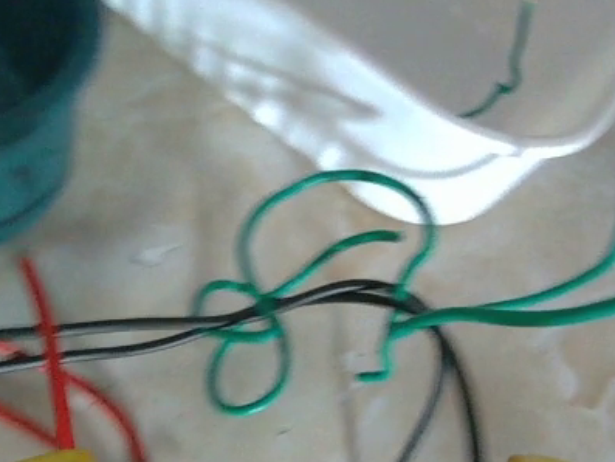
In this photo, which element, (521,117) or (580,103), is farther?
(521,117)

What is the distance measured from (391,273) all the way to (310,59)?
81 millimetres

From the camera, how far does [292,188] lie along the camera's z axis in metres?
0.221

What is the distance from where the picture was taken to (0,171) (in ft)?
0.475

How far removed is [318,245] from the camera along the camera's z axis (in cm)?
21.9

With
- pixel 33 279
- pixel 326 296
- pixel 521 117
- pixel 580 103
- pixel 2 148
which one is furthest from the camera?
pixel 521 117

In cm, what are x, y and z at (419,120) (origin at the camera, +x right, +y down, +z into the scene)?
(3.2, -3.2, 17.8)

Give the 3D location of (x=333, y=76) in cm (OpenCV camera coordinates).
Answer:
(0.8, -4.6, 18.7)

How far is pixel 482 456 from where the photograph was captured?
0.631 feet

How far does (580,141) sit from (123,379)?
15.2cm

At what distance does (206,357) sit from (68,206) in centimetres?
6.8

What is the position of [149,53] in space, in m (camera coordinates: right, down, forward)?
(-0.063, -0.071, 0.246)

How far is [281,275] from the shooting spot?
0.209m

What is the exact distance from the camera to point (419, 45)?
29.2 cm

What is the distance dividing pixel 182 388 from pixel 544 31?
0.748 feet

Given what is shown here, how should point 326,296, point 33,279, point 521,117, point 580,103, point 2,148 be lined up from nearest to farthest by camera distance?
point 2,148 < point 33,279 < point 326,296 < point 580,103 < point 521,117

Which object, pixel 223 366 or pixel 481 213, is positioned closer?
pixel 223 366

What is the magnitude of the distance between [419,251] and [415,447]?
2.86 inches

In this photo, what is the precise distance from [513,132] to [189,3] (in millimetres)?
151

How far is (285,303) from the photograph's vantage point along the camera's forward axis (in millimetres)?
198

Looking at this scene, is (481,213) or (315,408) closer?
(315,408)

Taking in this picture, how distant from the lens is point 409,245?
231mm

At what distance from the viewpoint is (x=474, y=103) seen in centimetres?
28.1
